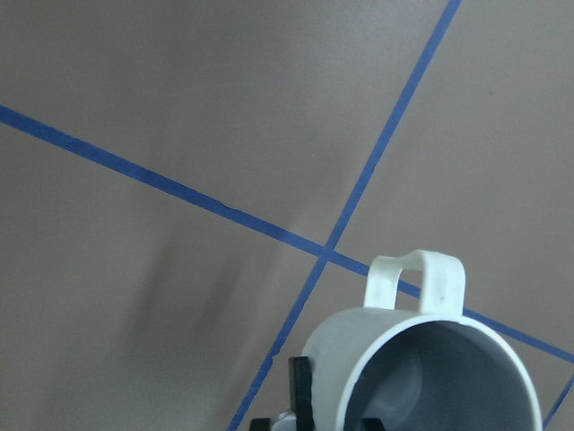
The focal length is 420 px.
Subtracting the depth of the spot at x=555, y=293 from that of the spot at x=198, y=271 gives -13 centimeters.
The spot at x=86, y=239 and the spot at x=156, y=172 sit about 7 centimeters from each other.
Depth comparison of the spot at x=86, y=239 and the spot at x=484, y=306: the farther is the spot at x=484, y=306.
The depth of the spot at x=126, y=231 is 30 centimeters.
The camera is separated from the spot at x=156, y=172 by 29 centimeters.
